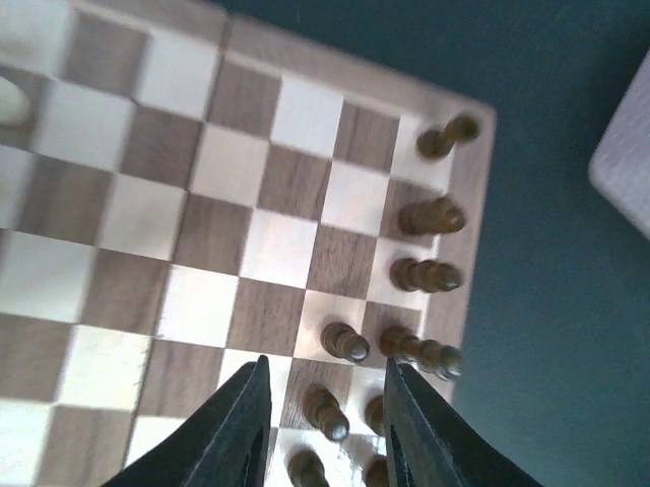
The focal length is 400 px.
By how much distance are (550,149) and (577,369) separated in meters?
0.14

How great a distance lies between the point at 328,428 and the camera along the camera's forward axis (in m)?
0.16

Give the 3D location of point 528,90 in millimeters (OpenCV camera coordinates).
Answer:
(129, -99, 253)

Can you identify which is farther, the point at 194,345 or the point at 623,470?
the point at 623,470

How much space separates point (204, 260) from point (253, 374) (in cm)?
9.6

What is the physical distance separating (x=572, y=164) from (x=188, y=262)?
247 mm

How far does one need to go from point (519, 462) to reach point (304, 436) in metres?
0.15

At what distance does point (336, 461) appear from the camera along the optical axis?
0.592 ft

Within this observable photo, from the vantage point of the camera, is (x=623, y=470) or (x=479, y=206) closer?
(x=479, y=206)

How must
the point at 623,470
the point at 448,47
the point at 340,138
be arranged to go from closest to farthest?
the point at 340,138 → the point at 448,47 → the point at 623,470

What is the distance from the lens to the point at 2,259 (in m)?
0.15

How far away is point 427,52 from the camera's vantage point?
9.15 inches

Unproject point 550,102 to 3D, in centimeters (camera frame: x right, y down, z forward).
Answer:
(14.7, -9.3, 25.8)

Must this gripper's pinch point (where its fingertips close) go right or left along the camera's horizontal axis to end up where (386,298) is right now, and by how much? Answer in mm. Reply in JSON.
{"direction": "right", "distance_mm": 28}

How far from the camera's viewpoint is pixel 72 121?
0.510 ft

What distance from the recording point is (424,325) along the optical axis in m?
0.20

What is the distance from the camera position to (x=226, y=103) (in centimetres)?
17.3

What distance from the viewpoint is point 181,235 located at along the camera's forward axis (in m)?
0.17

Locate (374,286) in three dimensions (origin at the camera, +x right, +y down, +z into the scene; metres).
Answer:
(0.023, 0.019, 0.190)

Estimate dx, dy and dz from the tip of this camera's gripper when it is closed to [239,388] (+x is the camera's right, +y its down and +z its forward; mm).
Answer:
(-17, -6, -21)

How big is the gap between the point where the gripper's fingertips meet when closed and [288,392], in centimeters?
8.7

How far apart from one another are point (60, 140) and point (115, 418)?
11.1 centimetres

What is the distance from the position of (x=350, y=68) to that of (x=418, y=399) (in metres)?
0.16

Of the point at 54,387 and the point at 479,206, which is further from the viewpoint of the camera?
the point at 479,206

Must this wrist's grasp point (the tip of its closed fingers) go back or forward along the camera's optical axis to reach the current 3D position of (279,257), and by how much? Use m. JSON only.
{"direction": "forward", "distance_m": 0.081}

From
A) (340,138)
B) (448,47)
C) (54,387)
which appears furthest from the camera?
(448,47)

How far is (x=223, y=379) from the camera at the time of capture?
168mm
